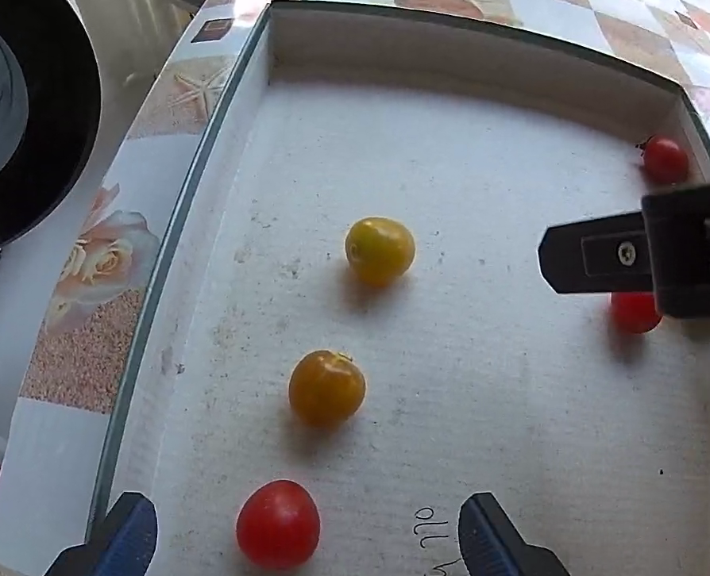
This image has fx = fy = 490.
Depth check: is the spot at pixel (x=664, y=481) in front of the tray located at (x=461, y=57) from the camera's point of view? yes
Nearer to camera: the spot at pixel (x=167, y=403), or the red tomato located at (x=279, y=524)? red tomato located at (x=279, y=524)
Which sits further from the lens, the spot at pixel (x=313, y=425) or the spot at pixel (x=219, y=65)? spot at pixel (x=219, y=65)
how far away is the spot at pixel (x=253, y=356) from the camera in this shot
In mm, please. Digits only. 151
What's the camera depth reading for the spot at pixel (x=257, y=94), in mm? Digits only. 203
the depth at the spot at pixel (x=461, y=83), in mm? Digits only. 221
